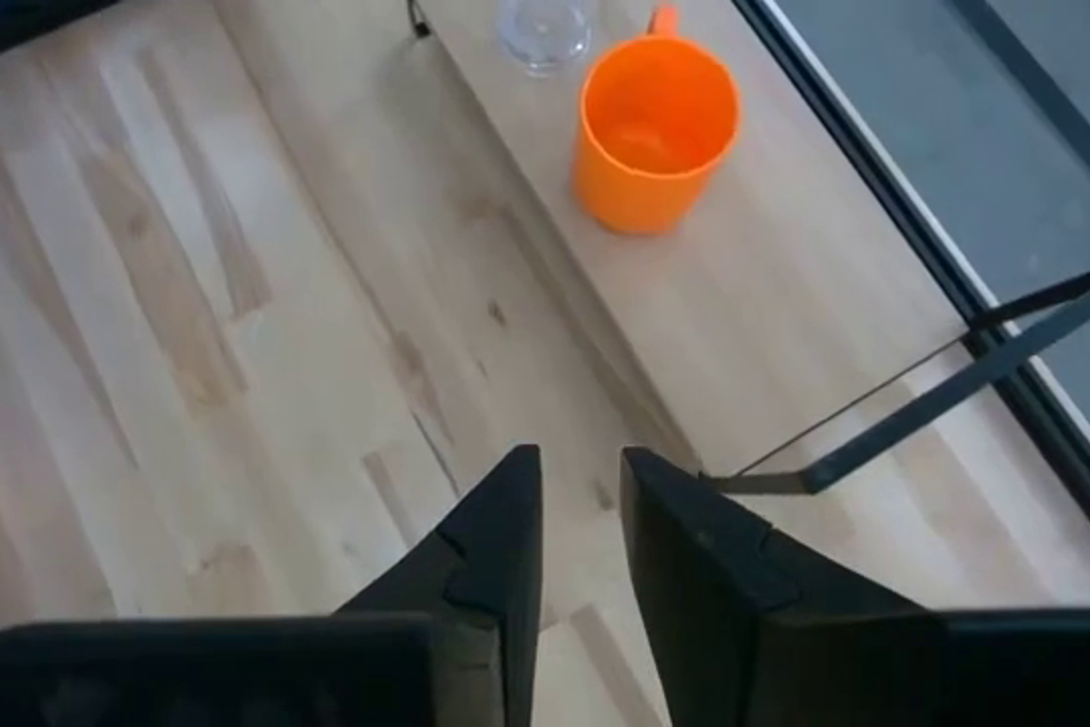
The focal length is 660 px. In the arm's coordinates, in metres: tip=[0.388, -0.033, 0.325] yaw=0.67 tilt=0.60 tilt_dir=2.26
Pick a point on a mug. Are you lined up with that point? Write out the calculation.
Mug: pixel (655, 126)
Going straight down, the gripper lands at: (559, 508)
Gap right in the image ~ 0.059 m
Gap up in the image ~ 0.229 m
Image right, in the arm's axes = (cos(yaw), sin(yaw)) = (cos(0.67), sin(0.67)) = (0.784, 0.621)
Image up, in the arm's axes = (-sin(yaw), cos(yaw)) = (-0.621, 0.784)
Move = gap right * image right + gap up * image up = 0.059 * (0.784, 0.621) + 0.229 * (-0.621, 0.784) = (-0.096, 0.216) m
Target = tip + move = (0.388, -0.033) + (-0.096, 0.216) = (0.292, 0.183) m
Distance to move = sqrt((-0.096)**2 + 0.216**2) = 0.236 m
Lined up (within 0.02 m)? 0.236 >= 0.02, so no
